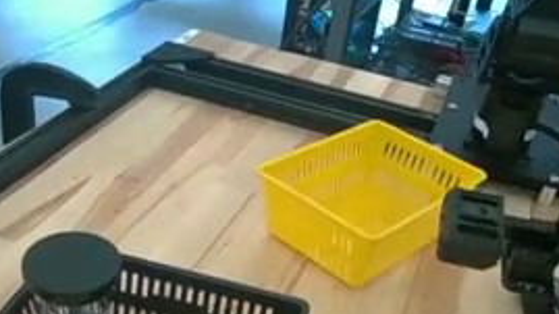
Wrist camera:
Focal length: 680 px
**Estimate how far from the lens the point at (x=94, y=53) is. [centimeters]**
302.0cm

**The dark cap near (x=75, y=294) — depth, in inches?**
11.5in

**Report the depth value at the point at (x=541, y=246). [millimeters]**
384mm

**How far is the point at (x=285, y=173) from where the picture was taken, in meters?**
0.521m

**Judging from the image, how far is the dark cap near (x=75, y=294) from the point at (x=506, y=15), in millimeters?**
455mm

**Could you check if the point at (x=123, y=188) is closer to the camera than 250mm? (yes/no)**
no

